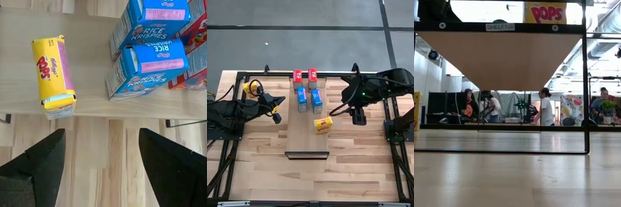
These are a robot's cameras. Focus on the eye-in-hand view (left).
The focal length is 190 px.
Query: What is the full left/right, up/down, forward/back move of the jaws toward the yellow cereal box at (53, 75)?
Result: 1.8 in to the left, then 0.6 in up, then 3.6 in forward
